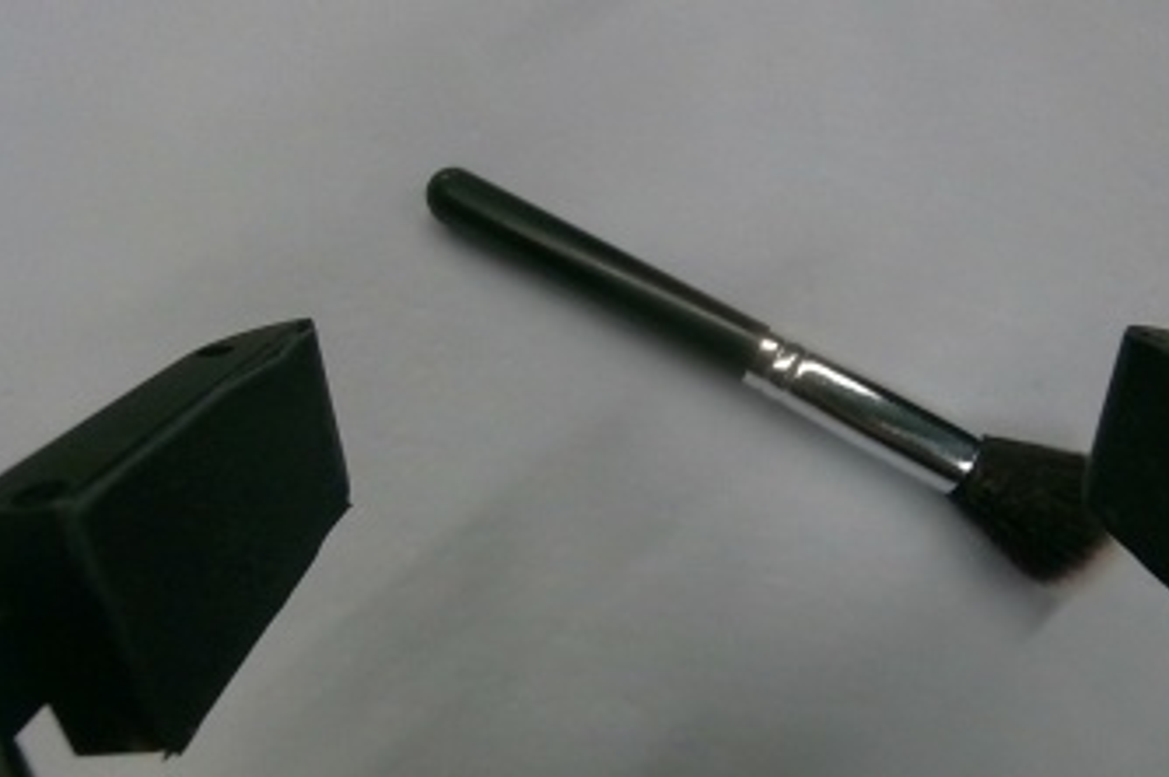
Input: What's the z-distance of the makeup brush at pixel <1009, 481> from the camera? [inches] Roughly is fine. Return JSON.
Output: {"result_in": 6}
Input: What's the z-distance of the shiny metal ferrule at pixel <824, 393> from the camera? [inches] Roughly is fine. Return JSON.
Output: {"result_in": 6}
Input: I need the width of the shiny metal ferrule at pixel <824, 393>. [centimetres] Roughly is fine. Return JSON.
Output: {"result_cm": 1}
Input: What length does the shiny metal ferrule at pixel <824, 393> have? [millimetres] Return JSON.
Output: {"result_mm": 45}
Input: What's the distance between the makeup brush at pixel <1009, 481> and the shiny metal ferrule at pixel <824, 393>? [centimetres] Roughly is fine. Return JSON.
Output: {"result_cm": 4}
